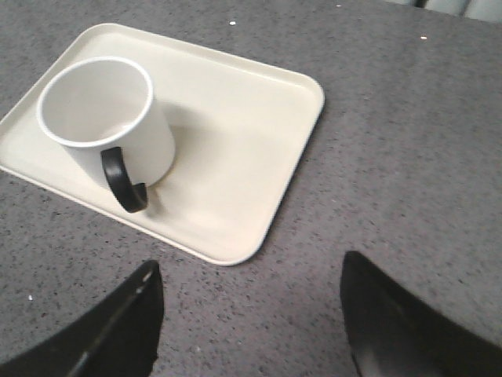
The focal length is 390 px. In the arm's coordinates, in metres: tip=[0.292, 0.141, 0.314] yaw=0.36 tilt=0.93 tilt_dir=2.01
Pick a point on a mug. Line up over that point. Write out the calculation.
Mug: pixel (98, 109)
Going straight down, the gripper lands at: (286, 368)
Error right in the image ≈ -0.164 m
Error up in the image ≈ 0.223 m
Image right, in the arm's axes = (cos(yaw), sin(yaw)) = (cos(0.36), sin(0.36)) = (0.936, 0.352)
Image up, in the arm's axes = (-sin(yaw), cos(yaw)) = (-0.352, 0.936)
Move = error right × image right + error up × image up = -0.164 × (0.936, 0.352) + 0.223 × (-0.352, 0.936) = (-0.232, 0.151) m
Goal = tip + move = (0.292, 0.141) + (-0.232, 0.151) = (0.060, 0.292) m
Length of the move = √((-0.232)² + 0.151²) = 0.277 m
Already lined up (within 0.02 m)? 0.277 ≥ 0.02, so no
